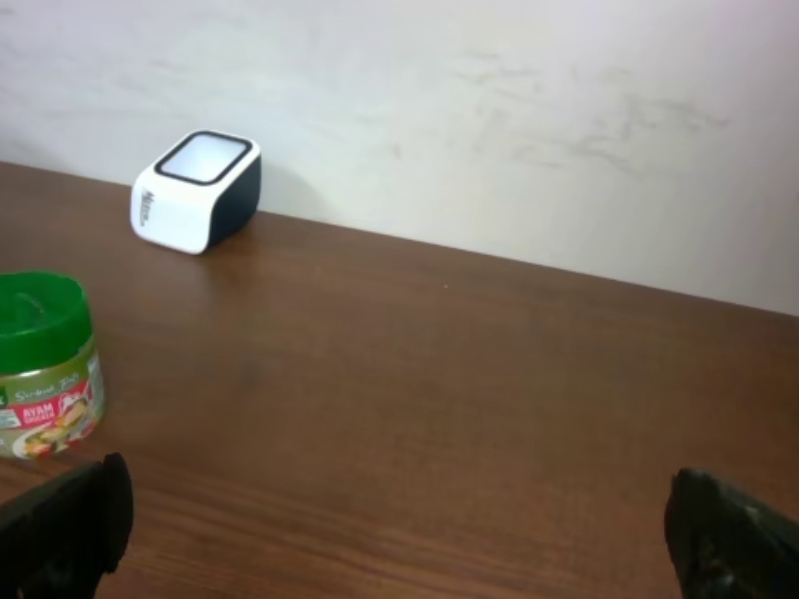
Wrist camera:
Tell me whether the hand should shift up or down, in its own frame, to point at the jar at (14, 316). down
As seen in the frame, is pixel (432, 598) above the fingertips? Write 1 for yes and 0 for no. 0
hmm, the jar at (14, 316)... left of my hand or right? left
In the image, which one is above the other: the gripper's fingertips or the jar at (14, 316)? the jar at (14, 316)
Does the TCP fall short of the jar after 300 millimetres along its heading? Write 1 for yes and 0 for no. 0
